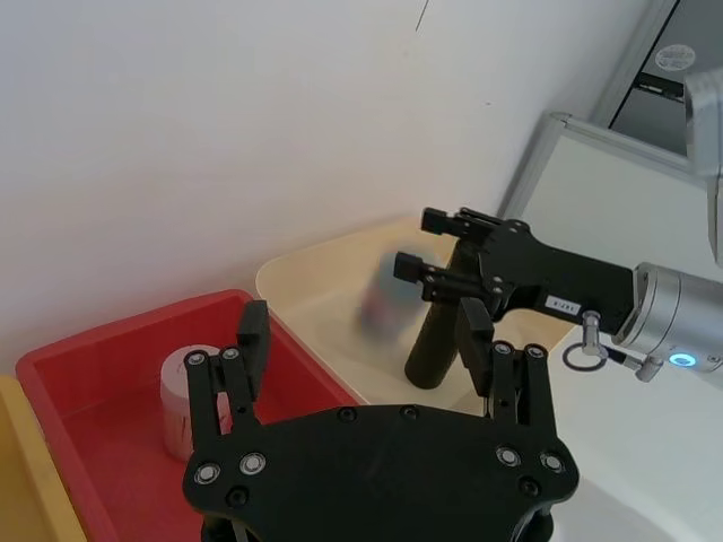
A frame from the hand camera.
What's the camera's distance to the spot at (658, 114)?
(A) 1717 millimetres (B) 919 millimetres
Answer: B
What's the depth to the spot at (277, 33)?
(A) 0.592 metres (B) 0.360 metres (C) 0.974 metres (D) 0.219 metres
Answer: B
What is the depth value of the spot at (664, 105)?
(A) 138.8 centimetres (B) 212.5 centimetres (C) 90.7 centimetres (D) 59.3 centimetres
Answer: C
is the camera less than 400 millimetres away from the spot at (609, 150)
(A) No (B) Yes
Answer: A
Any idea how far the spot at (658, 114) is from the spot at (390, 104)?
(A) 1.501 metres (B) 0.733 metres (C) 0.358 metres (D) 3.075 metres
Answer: B
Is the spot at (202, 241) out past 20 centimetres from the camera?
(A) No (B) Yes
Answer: B
